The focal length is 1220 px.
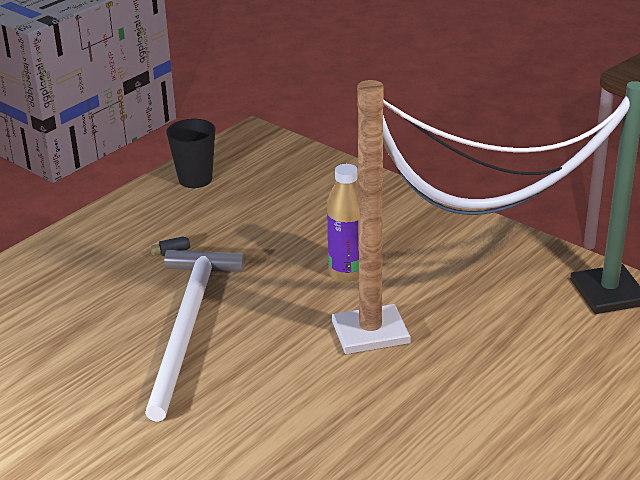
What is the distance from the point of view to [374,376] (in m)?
1.536

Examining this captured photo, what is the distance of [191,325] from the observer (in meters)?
1.601

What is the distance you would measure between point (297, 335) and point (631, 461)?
456 millimetres

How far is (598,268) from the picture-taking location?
5.549 feet

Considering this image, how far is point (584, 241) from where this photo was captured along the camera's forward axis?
9.805 feet

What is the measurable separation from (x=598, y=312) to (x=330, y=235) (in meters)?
0.374

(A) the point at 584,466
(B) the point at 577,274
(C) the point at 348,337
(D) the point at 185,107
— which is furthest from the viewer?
(D) the point at 185,107

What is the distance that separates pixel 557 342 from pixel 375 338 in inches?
9.29

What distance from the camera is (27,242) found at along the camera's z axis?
71.08 inches

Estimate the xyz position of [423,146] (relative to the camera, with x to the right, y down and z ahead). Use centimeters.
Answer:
(29.0, -26.2, 342.6)

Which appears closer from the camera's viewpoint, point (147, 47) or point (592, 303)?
point (592, 303)

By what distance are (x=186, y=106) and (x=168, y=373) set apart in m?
2.230

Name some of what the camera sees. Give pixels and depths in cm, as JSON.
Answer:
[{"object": "cup", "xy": [192, 151], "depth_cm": 187.4}, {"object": "bottle", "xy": [343, 225], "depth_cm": 165.3}]

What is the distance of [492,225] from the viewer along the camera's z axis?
181.4cm

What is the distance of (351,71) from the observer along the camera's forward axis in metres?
3.827

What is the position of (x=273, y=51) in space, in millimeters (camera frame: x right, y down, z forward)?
(-150, -610, 3961)

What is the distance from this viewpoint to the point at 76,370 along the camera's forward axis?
1.559m

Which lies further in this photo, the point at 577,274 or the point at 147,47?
the point at 147,47
